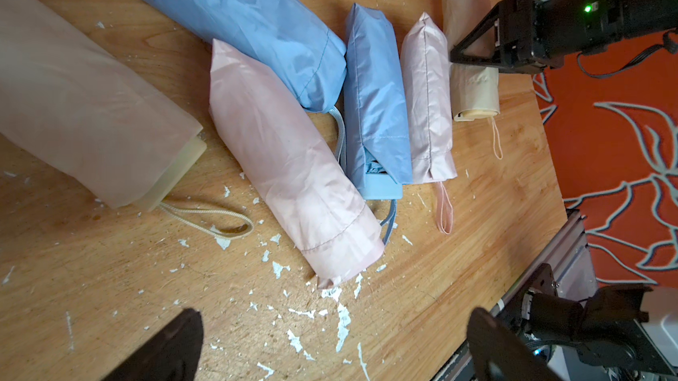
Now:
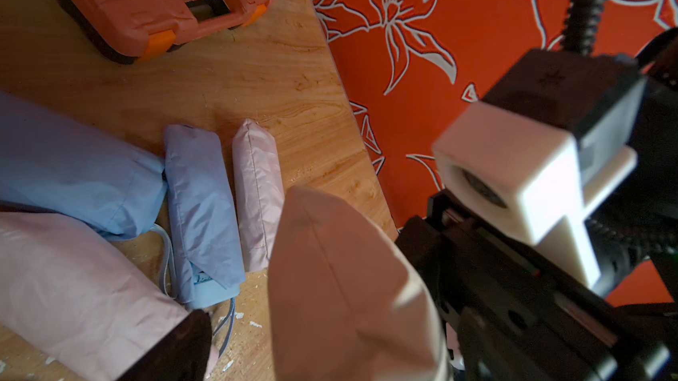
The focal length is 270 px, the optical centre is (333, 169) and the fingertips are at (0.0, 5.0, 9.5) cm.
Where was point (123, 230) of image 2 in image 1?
[311, 103]
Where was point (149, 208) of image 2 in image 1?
[334, 84]
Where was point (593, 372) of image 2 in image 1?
out of view
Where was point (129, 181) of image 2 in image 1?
[322, 51]
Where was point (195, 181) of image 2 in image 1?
[376, 64]
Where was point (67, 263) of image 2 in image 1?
[279, 108]
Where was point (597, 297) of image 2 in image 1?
out of view
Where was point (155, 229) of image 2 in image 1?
[333, 113]
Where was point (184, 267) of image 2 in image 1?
[358, 152]
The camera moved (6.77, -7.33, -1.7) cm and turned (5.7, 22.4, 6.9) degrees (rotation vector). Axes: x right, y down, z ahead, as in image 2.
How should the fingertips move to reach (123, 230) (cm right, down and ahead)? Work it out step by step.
Same point in image 1: (311, 103)
Lens distortion: small, but non-square pixels can throw off triangulation
Estimated depth ≈ 23.2 cm
Right of the camera ≈ -18.2 cm
Down from the camera ≈ 4.9 cm
Offset = (right, down, depth) − fingertips = (-18.2, 4.9, 23.2) − (0.0, 5.0, 9.5) = (-18.2, -0.1, 13.7) cm
If I closed now, would that point be between the fingertips? no
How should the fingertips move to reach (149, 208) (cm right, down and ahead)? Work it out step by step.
Same point in image 1: (334, 84)
Lens distortion: small, but non-square pixels can throw off triangulation
Estimated depth ≈ 24.0 cm
Right of the camera ≈ -16.5 cm
Down from the camera ≈ 3.3 cm
Offset = (right, down, depth) − fingertips = (-16.5, 3.3, 24.0) − (0.0, 5.0, 9.5) = (-16.5, -1.7, 14.5) cm
If I closed now, would that point be between the fingertips? no
